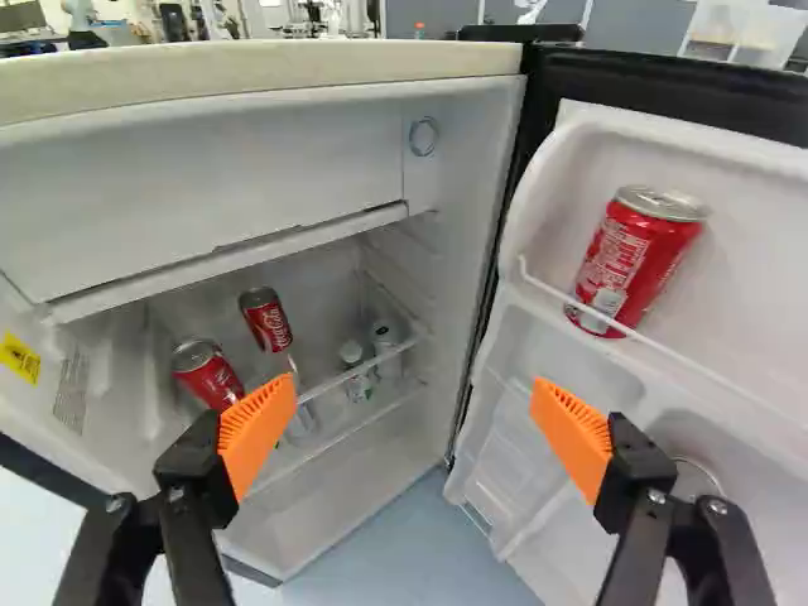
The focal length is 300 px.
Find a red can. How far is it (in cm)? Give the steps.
Location: (631, 264)
Edges: (599, 227), (673, 271)
Size in the image = sqrt((673 - 599)^2 + (271 - 227)^2) = 86 px
Real size: about 5.4 cm
Distance = focal length * real size / size in the image = 300 * 5.4 / 86 = 18.8 cm
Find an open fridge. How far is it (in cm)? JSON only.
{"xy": [229, 152], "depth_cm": 22.9}
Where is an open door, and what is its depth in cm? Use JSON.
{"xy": [745, 342], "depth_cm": 20.0}
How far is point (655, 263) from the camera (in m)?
0.191
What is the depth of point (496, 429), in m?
0.422
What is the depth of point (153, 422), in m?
0.332
